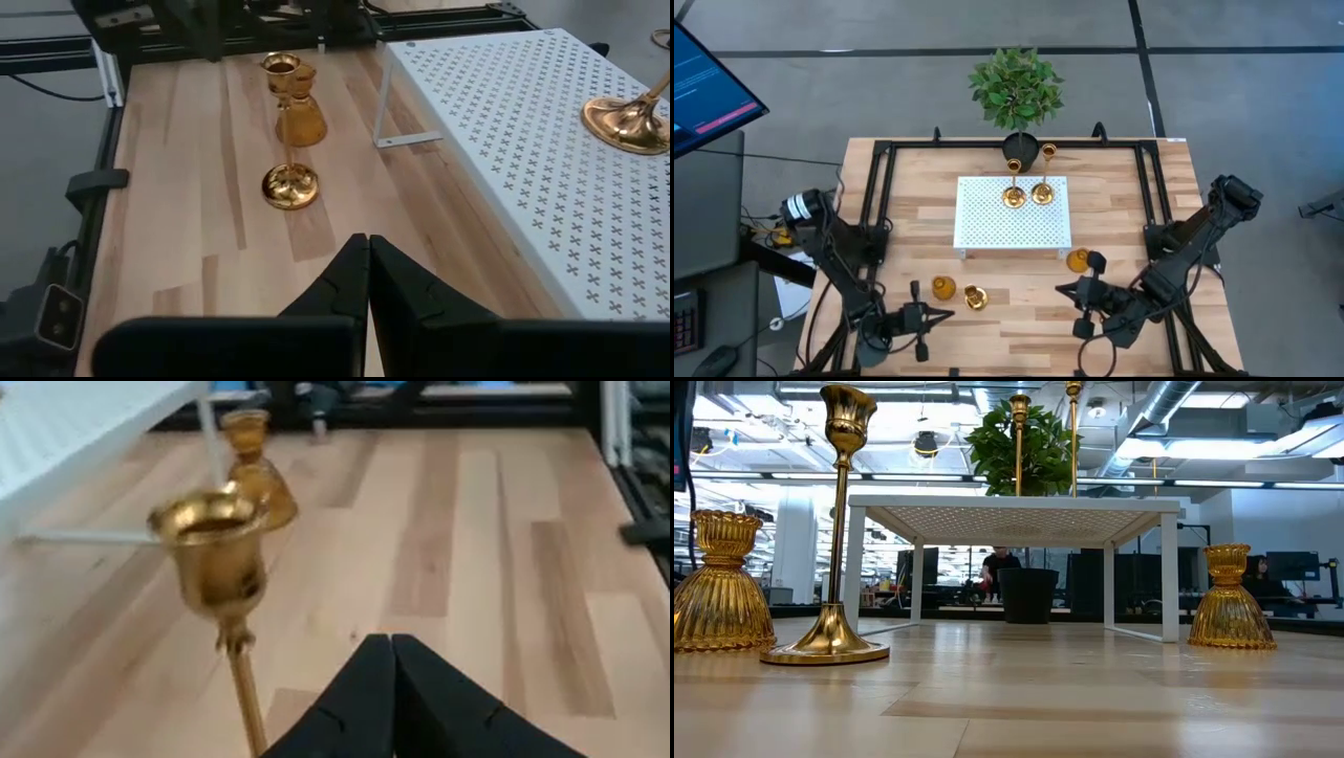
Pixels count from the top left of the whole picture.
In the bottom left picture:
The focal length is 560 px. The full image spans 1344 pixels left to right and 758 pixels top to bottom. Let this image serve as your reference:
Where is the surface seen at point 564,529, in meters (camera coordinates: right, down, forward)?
(0.193, -0.033, 0.463)

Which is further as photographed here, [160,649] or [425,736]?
[160,649]

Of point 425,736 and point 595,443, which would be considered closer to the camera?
point 425,736

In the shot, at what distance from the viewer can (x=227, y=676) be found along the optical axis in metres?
0.34

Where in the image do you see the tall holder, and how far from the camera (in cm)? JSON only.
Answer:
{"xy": [219, 554], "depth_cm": 14.2}

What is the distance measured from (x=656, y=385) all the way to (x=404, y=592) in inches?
19.85

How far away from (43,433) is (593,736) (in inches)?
13.14

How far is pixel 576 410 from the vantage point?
2.176 feet

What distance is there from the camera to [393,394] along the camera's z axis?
0.71m

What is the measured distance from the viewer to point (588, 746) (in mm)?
276

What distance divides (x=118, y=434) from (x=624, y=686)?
317 mm

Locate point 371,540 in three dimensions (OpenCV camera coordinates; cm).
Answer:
(3.2, -2.5, 47.5)

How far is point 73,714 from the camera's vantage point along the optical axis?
32.7 cm

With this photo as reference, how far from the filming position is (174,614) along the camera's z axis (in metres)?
0.41

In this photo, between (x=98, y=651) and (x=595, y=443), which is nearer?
(x=98, y=651)

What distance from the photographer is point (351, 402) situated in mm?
745

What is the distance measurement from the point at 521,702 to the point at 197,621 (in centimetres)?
22.4

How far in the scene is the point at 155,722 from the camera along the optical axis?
316mm
